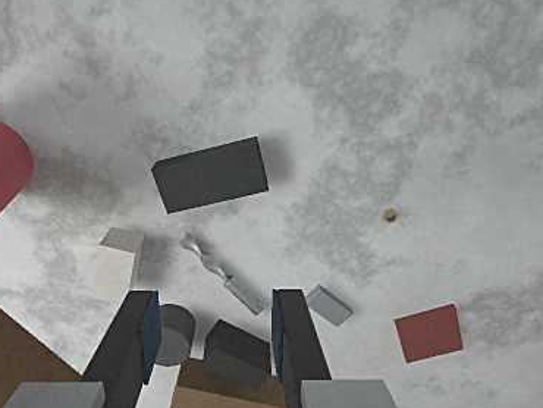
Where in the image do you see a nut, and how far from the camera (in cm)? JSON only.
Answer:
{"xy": [389, 212], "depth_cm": 31.2}

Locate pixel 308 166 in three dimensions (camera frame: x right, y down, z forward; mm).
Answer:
(26, -26, 300)

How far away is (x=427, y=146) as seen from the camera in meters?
0.299

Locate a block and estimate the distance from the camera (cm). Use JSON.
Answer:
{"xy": [210, 175], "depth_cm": 27.7}

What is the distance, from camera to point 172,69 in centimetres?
26.9

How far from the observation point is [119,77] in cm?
26.8

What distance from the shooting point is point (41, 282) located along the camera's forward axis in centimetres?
32.9

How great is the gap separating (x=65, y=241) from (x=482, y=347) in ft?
1.246

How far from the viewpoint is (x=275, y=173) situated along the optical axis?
301mm

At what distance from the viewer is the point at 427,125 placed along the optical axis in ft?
0.961

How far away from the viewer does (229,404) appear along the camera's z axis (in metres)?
0.344

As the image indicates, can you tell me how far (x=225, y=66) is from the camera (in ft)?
0.885

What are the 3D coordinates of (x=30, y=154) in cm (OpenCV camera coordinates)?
(-17.6, -3.5, 28.2)

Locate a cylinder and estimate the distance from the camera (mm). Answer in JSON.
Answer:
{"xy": [175, 335], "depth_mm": 316}
